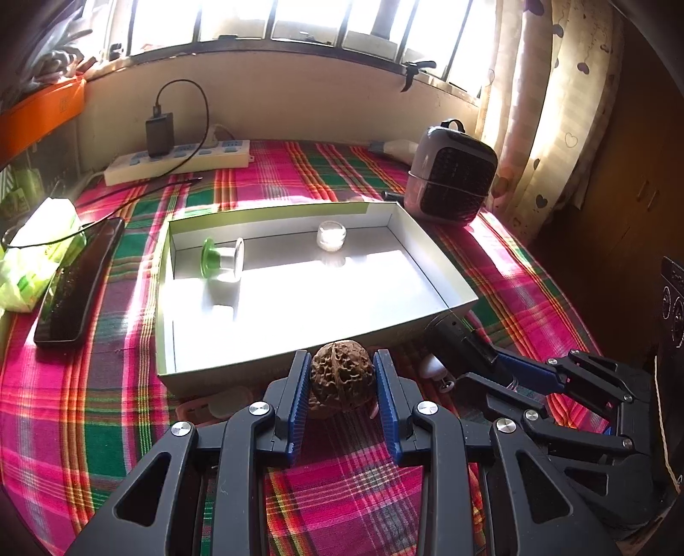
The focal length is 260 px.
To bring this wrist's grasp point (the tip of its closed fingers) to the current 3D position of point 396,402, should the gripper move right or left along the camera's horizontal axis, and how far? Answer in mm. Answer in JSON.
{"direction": "right", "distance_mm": 18}

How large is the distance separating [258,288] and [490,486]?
0.652 feet

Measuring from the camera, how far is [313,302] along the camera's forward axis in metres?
0.210

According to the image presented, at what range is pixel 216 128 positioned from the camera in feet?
1.178

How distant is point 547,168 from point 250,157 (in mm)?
879

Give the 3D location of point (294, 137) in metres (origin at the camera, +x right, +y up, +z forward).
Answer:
(-0.098, 0.316, 0.473)

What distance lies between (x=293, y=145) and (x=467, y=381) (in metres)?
0.492

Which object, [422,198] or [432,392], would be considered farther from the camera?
[422,198]

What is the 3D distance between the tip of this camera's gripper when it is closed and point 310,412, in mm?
39

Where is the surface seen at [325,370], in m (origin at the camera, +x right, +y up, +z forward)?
(-0.007, -0.033, 0.105)

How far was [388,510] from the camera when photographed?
0.380ft

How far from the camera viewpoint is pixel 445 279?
23.7 cm

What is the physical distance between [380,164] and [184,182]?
1.174 ft

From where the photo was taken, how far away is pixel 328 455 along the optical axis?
0.136m

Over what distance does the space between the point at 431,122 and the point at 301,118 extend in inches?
12.50

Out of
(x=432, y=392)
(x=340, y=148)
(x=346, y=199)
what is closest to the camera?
(x=432, y=392)

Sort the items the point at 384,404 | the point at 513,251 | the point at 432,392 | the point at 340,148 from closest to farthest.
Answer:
the point at 384,404
the point at 432,392
the point at 513,251
the point at 340,148

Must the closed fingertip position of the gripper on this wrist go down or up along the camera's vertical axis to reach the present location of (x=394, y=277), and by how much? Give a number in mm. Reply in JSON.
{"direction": "up", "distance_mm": 47}

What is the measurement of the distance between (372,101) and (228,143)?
0.315 m

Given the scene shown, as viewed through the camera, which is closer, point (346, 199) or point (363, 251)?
point (363, 251)

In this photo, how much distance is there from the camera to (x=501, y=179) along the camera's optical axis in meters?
0.427

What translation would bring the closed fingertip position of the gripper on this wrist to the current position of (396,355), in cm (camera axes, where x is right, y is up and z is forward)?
(4.2, -1.4, 6.3)

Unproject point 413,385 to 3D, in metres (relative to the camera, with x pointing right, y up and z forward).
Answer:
(0.026, -0.035, 0.090)

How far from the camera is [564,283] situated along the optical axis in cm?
75.1

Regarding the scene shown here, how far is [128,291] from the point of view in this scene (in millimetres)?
173

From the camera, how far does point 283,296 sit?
0.680 feet

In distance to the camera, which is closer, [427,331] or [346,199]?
[427,331]
